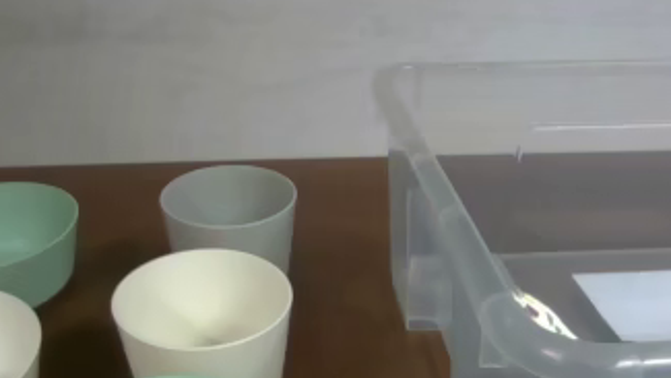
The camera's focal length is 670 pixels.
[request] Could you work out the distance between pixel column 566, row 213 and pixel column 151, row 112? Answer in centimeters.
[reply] 36.0
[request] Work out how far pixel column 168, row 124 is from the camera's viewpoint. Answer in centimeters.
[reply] 60.6
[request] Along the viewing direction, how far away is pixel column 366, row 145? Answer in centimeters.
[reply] 63.2
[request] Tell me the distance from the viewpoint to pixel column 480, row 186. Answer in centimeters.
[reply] 44.1
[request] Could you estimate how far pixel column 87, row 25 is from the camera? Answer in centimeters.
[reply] 56.3
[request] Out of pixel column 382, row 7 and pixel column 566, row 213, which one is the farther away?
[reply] pixel column 382, row 7
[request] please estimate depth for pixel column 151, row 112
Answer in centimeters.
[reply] 60.0
